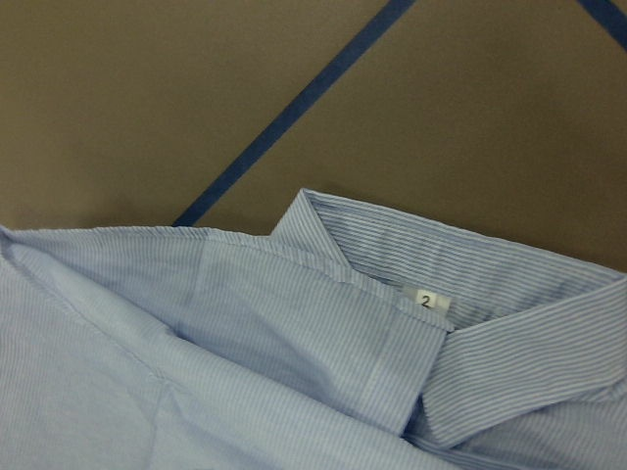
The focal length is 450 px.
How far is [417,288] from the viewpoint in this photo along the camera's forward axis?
0.242 meters

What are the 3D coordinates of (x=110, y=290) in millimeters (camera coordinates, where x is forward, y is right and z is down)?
(282, -127, 35)

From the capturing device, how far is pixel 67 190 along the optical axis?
303 mm

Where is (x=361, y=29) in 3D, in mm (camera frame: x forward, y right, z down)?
(235, 25, -106)

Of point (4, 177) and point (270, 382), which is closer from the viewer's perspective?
point (270, 382)

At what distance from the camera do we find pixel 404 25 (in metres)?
0.232

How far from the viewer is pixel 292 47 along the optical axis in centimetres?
24.4

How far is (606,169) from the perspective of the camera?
21.5 cm

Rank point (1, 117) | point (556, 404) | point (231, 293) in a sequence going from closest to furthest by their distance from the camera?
point (556, 404)
point (231, 293)
point (1, 117)

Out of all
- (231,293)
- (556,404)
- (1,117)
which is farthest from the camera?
(1,117)

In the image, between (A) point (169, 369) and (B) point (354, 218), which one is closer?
(B) point (354, 218)

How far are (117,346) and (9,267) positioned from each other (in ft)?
0.302

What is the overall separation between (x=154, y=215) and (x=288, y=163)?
95 millimetres

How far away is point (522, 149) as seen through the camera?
225 mm

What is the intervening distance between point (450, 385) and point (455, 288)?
4.9 centimetres

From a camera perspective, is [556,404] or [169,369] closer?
[556,404]

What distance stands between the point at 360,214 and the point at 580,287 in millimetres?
113

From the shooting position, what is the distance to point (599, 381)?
0.210 m

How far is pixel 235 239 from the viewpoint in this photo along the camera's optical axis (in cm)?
26.3

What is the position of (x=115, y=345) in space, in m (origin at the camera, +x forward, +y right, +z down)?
(0.298, -0.132, 0.074)

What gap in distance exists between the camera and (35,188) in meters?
0.311

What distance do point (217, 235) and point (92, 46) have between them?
147 millimetres
